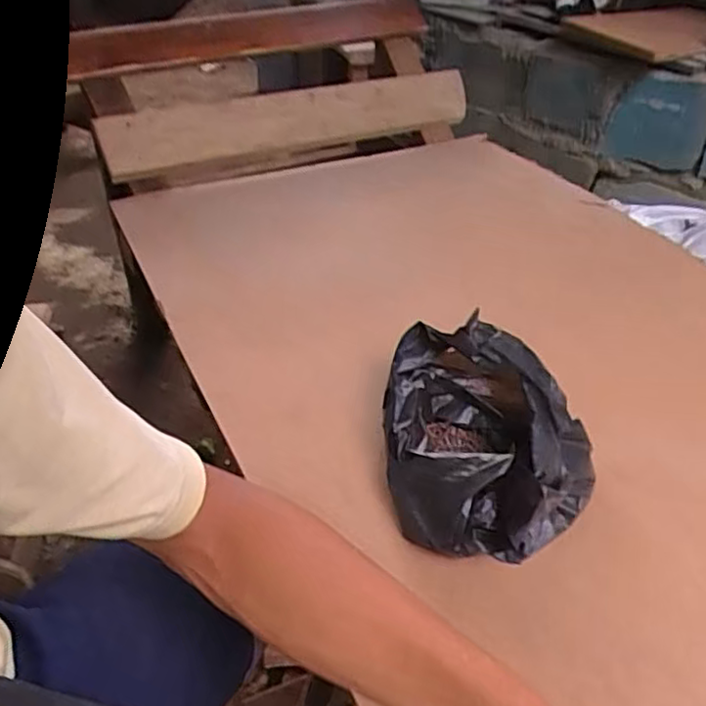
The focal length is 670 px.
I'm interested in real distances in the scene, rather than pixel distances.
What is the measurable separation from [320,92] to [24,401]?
85.9cm

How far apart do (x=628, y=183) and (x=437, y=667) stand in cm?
147.2

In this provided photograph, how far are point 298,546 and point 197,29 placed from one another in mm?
926

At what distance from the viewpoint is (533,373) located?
1.834ft

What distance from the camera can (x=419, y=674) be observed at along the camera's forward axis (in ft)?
1.149

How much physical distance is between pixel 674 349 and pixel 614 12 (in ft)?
4.158

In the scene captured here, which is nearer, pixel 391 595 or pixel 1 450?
pixel 1 450

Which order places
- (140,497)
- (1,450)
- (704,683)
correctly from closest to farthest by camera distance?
1. (1,450)
2. (140,497)
3. (704,683)

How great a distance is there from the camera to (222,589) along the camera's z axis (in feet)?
1.290

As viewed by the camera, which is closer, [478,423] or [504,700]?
[504,700]

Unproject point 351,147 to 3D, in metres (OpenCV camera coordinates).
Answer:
(-0.002, -0.330, 1.079)

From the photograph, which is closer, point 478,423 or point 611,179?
point 478,423

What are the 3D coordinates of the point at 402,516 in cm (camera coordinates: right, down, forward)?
(3.9, 12.9, 52.9)

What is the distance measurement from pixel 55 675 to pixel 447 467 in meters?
0.330

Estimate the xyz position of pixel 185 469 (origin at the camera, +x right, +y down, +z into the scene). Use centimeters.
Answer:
(-9.4, 6.5, 37.6)

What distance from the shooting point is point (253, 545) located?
38.5 cm

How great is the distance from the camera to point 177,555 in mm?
400

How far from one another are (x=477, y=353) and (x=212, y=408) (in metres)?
0.254

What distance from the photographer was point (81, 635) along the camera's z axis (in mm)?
515

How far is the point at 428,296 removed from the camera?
81.6 cm

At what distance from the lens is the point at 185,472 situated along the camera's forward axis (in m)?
0.374

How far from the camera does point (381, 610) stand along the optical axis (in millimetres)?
365

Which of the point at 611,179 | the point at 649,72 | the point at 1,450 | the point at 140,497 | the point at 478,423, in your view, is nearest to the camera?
the point at 1,450
